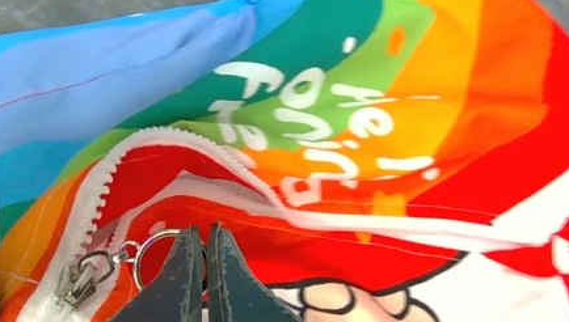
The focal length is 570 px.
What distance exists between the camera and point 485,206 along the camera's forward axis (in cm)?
30.5

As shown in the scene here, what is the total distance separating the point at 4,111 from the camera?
0.245 meters

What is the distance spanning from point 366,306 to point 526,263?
97 mm

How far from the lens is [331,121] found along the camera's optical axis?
0.904ft

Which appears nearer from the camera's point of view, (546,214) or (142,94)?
(142,94)

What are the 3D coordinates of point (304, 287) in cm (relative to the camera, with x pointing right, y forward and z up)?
(0.8, 25.2, -5.6)

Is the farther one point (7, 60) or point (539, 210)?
point (539, 210)

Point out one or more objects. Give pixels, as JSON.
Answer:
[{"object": "slider", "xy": [83, 279]}]

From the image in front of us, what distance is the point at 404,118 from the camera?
0.287 metres

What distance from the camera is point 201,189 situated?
0.800 feet

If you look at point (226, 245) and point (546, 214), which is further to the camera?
point (546, 214)

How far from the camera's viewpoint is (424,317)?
277 mm

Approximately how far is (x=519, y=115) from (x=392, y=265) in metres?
0.098

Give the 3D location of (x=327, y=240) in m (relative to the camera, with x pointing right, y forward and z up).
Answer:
(0.020, 0.281, -0.039)

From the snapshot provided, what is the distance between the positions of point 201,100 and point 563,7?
0.266 m

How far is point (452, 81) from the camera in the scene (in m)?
0.305

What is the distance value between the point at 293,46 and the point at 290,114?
0.031m

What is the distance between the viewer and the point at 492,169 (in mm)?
300
